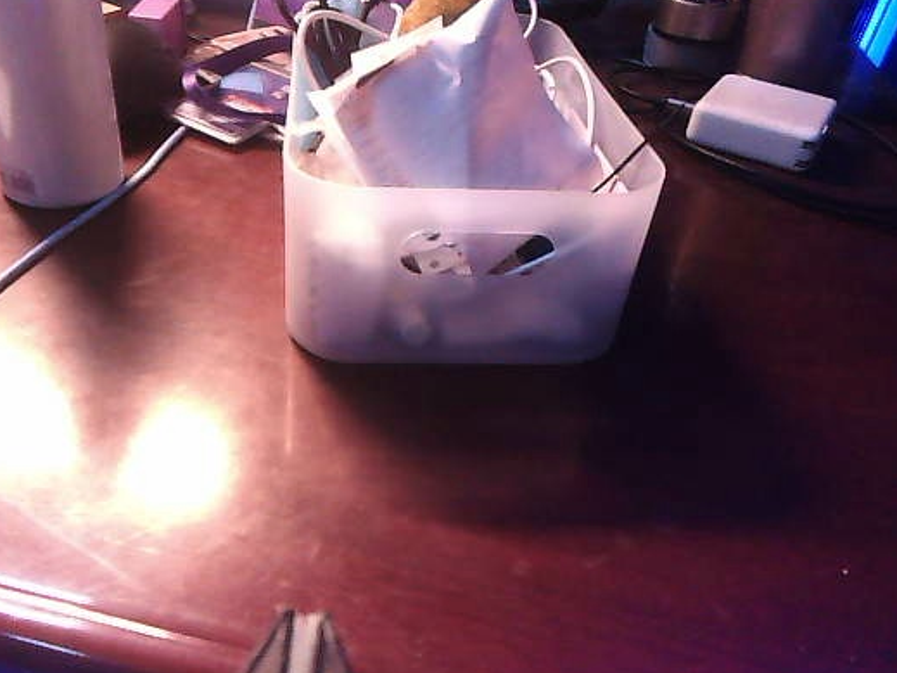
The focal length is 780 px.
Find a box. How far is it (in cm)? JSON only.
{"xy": [403, 274], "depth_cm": 30.7}
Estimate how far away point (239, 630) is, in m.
0.235
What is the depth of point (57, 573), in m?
0.248
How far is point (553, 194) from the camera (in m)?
0.288
